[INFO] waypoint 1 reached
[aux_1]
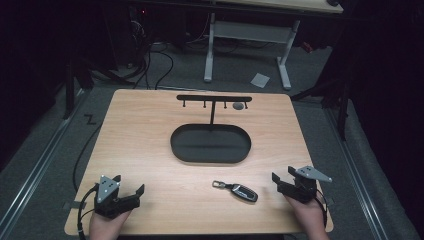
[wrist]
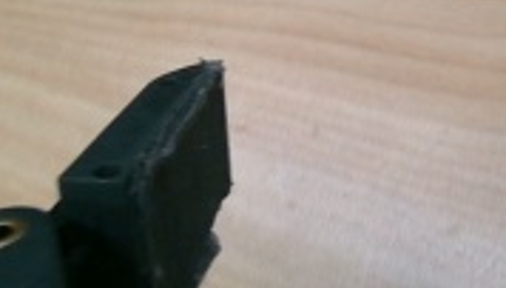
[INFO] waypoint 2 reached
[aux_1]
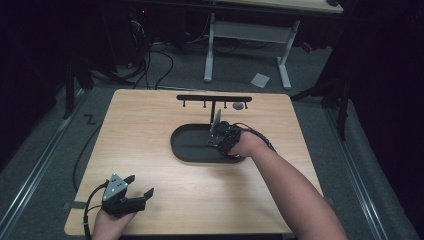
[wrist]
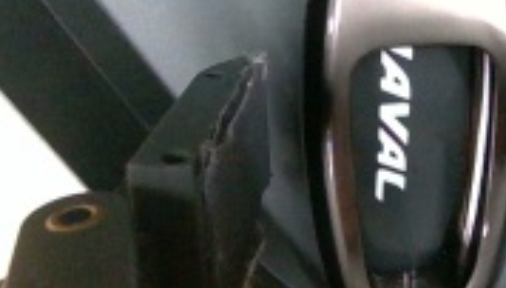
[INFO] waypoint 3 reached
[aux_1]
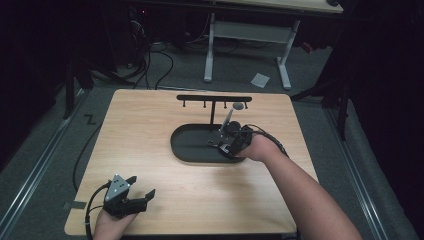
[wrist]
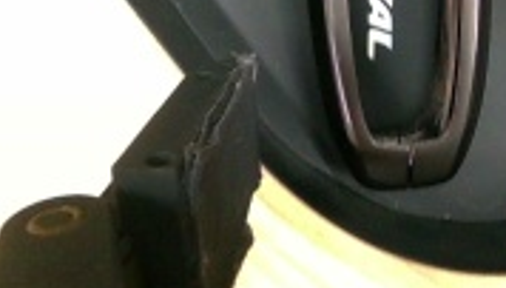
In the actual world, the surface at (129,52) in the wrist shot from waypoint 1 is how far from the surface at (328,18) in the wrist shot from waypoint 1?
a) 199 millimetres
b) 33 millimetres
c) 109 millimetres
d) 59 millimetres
d
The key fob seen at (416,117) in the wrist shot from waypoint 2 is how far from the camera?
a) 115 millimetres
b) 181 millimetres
a
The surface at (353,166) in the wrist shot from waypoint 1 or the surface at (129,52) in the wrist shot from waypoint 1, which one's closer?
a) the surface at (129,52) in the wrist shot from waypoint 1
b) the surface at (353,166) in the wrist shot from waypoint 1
b
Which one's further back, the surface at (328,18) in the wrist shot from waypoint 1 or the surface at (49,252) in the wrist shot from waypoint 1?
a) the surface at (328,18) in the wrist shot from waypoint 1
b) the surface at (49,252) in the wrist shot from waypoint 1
a
